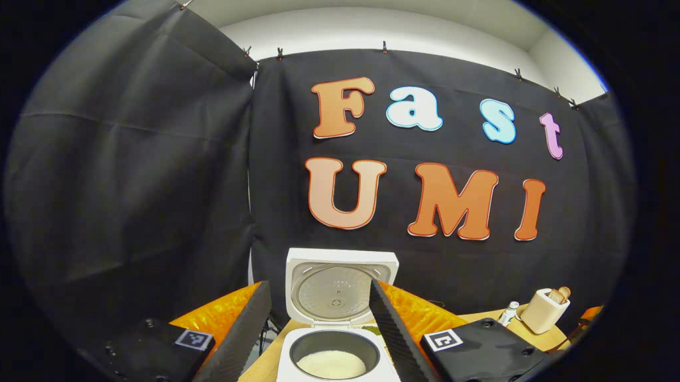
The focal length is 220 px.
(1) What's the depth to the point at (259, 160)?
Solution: About 0.909 meters
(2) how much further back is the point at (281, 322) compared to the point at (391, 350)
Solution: About 0.869 meters
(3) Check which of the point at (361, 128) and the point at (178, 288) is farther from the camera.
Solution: The point at (361, 128)
